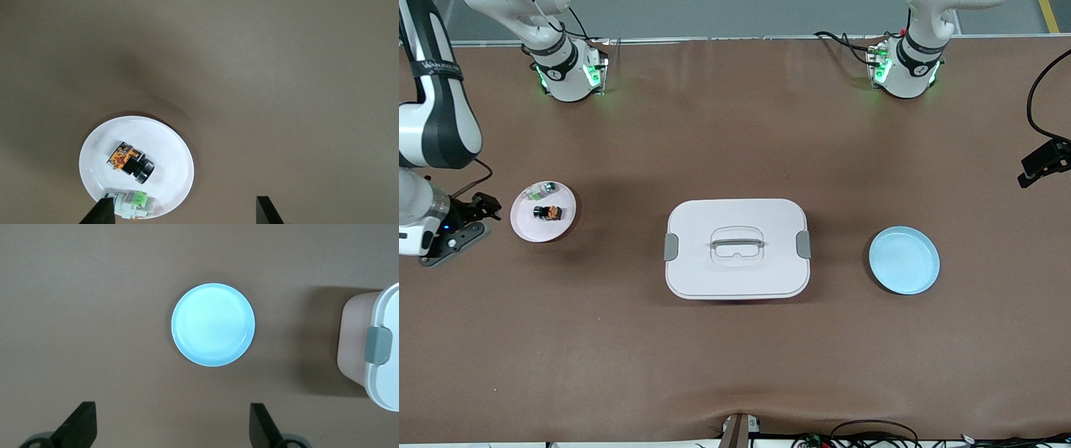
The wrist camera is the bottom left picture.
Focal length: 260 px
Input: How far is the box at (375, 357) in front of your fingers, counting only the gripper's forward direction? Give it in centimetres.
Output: Around 28.8 cm to go.
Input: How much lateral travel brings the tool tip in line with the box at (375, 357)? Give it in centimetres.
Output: 33.7 cm right, approximately.
